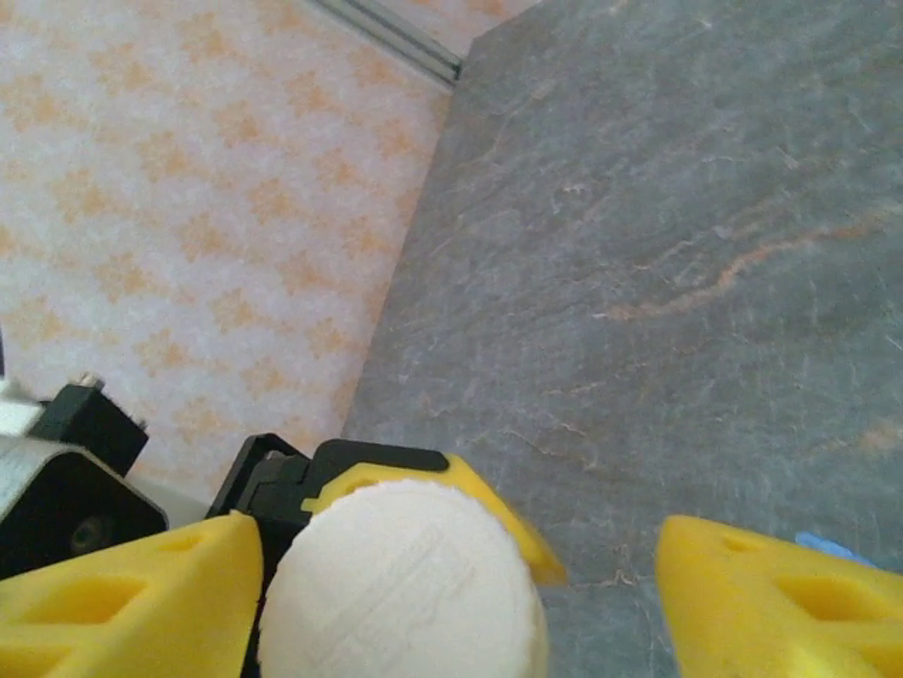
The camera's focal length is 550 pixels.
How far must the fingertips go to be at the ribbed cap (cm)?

Distance is 1.6 cm.

